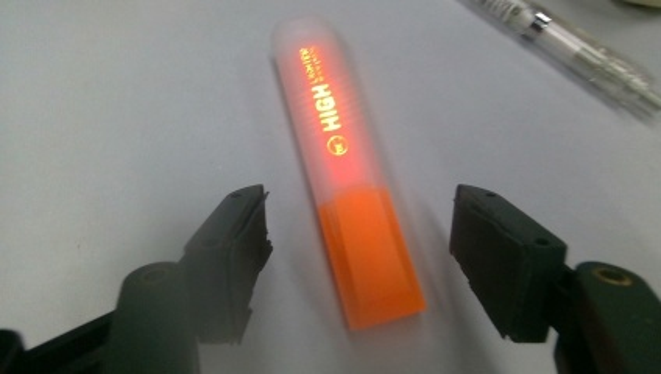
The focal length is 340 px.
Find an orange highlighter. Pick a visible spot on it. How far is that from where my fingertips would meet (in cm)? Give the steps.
Where the fingertips would meet: pixel (356, 206), depth ≈ 11.2 cm
Orange highlighter: pixel (346, 179), depth ≈ 11.1 cm
Forward = object depth − fingertip depth = 11.1 − 11.2 = -0.1 cm
Right of the fingertips ≈ -0.3 cm
Down from the fingertips ≈ -0.9 cm
Straight-line distance = √(forward² + right² + down²) = √((-0.1)² + (-0.3)² + (-0.9)²) = 1.0 cm
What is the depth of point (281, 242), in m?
0.120
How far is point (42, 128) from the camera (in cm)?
14.0
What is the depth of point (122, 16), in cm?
15.8
